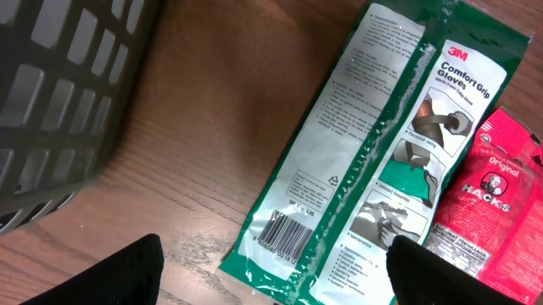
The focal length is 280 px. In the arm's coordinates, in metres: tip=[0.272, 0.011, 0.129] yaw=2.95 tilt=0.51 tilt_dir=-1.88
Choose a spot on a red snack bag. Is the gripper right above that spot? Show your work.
Red snack bag: pixel (485, 237)
Going straight down, the gripper lands at: (261, 201)
Offset right in the picture ≈ 0.172 m
Offset up in the picture ≈ -0.025 m
Picture right, in the arm's axes = (cos(yaw), sin(yaw)) = (cos(2.95), sin(2.95)) = (-0.982, 0.190)
Picture up, in the arm's axes = (-sin(yaw), cos(yaw)) = (-0.190, -0.982)
Move = offset right × picture right + offset up × picture up = 0.172 × (-0.982, 0.190) + (-0.025) × (-0.190, -0.982) = (-0.164, 0.057) m
Target = tip + move = (0.272, 0.011) + (-0.164, 0.057) = (0.108, 0.068) m
Distance to move = √((-0.164)² + 0.057²) = 0.174 m
Lined up (within 0.02 m)? 0.174 ≥ 0.02, so no
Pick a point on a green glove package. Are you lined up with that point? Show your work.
Green glove package: pixel (428, 59)
Going straight down, the gripper lands at: (261, 201)
Offset right in the picture ≈ 0.136 m
Offset up in the picture ≈ 0.118 m
Picture right, in the arm's axes = (cos(yaw), sin(yaw)) = (cos(2.95), sin(2.95)) = (-0.982, 0.190)
Picture up, in the arm's axes = (-sin(yaw), cos(yaw)) = (-0.190, -0.982)
Move = offset right × picture right + offset up × picture up = 0.136 × (-0.982, 0.190) + 0.118 × (-0.190, -0.982) = (-0.156, -0.090) m
Target = tip + move = (0.272, 0.011) + (-0.156, -0.090) = (0.116, -0.079) m
Distance to move = √((-0.156)² + (-0.090)²) = 0.180 m
Lined up (within 0.02 m)? 0.180 ≥ 0.02, so no
